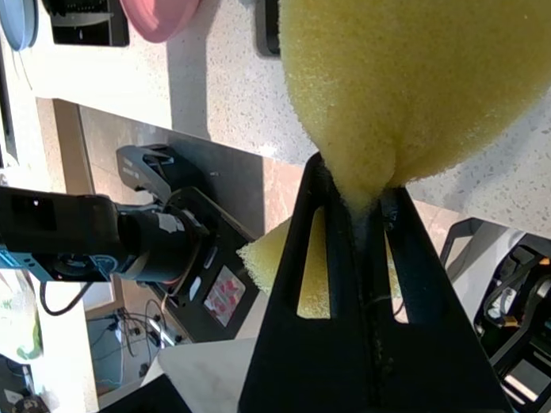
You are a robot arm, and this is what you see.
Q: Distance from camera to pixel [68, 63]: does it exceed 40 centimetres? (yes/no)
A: yes
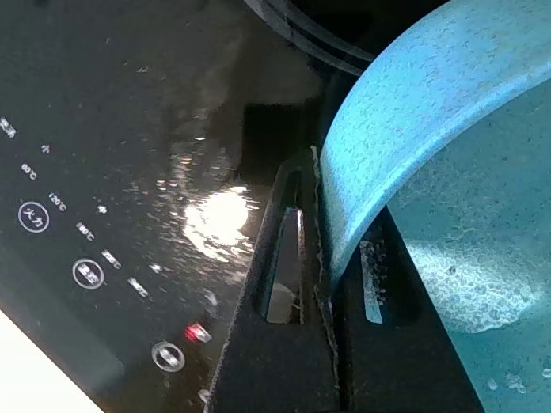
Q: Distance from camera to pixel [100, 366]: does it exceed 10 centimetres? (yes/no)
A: yes
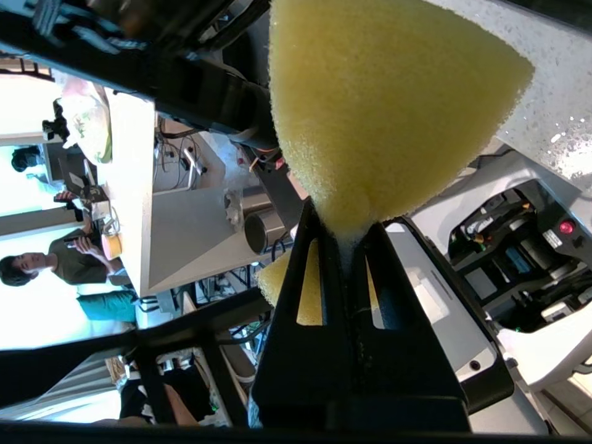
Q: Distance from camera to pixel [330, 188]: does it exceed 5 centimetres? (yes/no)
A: yes
